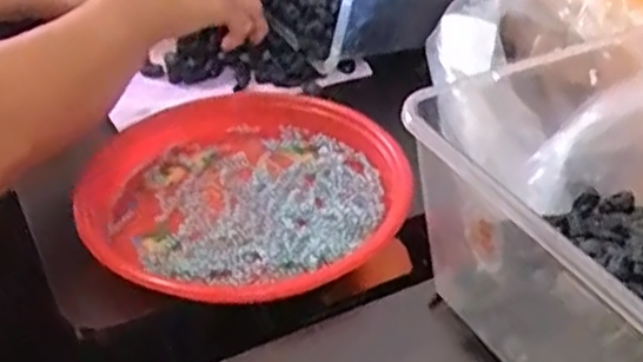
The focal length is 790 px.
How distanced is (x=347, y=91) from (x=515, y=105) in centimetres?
20.7

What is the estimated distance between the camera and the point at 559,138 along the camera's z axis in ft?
1.81

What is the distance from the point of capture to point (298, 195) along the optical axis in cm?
61.1

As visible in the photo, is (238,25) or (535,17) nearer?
(535,17)

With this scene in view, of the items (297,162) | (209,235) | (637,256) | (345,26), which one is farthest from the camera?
(345,26)

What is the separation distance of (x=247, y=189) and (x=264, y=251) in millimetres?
80

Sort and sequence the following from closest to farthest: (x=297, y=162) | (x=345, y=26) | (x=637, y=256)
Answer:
1. (x=637, y=256)
2. (x=297, y=162)
3. (x=345, y=26)

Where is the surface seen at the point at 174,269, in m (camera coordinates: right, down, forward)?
(-0.101, 0.061, 0.550)

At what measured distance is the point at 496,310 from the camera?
48.8cm

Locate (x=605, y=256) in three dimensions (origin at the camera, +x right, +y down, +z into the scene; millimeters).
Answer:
(178, 47, 489)

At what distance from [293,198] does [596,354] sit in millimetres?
262

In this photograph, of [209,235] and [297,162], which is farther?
[297,162]

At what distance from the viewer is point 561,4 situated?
68.2 cm

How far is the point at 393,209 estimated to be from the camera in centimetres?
57.5

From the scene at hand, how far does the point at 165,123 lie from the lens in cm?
68.2

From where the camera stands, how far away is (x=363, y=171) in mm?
638

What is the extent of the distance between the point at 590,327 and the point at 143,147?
1.262 feet

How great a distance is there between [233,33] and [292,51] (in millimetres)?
61

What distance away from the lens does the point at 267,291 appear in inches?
20.37

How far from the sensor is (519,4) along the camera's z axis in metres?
0.70

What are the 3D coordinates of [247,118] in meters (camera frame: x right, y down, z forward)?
(-0.064, -0.054, 0.699)

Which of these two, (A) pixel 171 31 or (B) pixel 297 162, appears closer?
(B) pixel 297 162

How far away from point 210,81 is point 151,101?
67 mm
